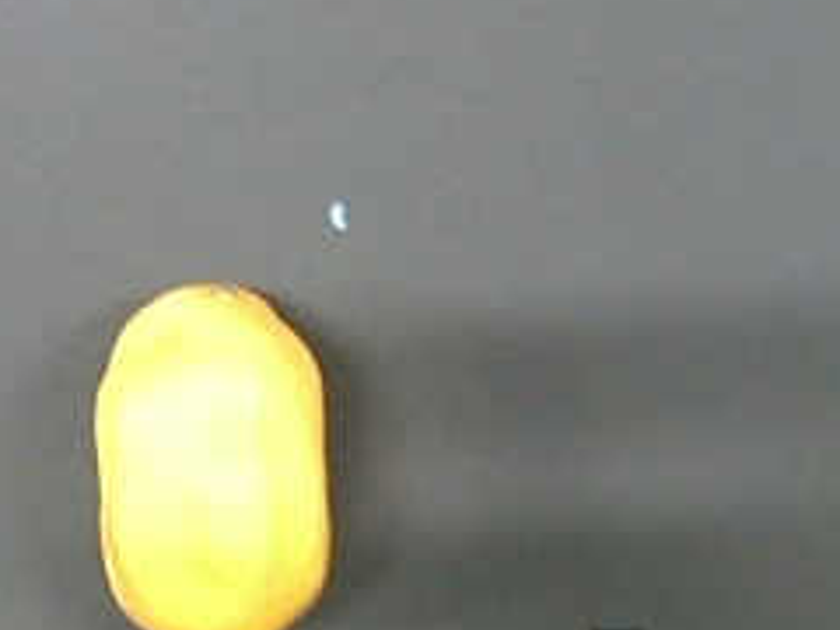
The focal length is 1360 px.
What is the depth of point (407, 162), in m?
0.357
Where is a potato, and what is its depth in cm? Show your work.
Position in the image: (215, 470)
Edge pixels: (99, 481), (329, 469)
Size in pixels = √((329 − 99)² + (481 − 469)²) = 230 px
Physical size ≈ 5.5 cm
Depth = focal length × physical size ÷ size in pixels = 1360 × 5.5 ÷ 230 = 32.5 cm
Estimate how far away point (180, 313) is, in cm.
33.5
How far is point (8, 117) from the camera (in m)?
0.357
